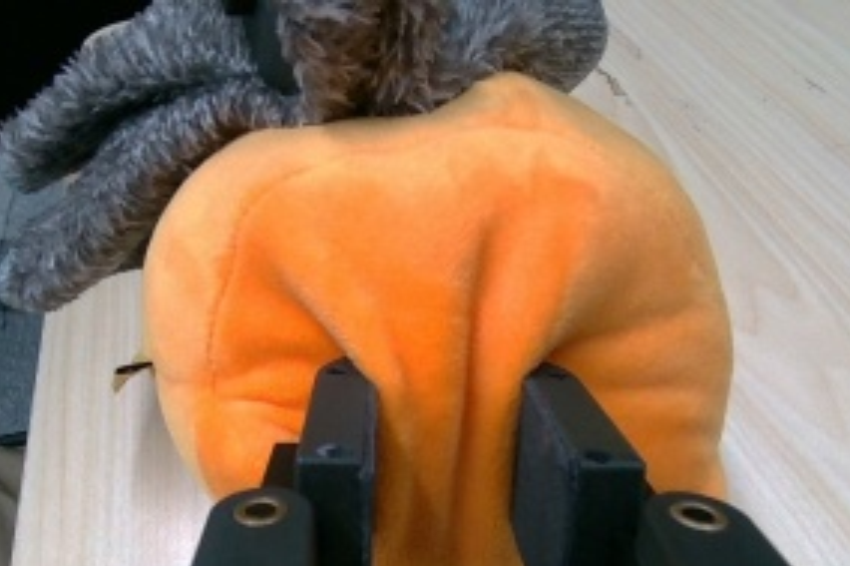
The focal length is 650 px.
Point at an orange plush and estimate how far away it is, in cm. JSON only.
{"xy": [462, 244], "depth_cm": 8.8}
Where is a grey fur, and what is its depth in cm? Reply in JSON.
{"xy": [160, 94], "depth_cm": 13.2}
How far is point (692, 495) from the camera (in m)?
0.071
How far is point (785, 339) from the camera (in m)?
0.206
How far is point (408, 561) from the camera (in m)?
0.098
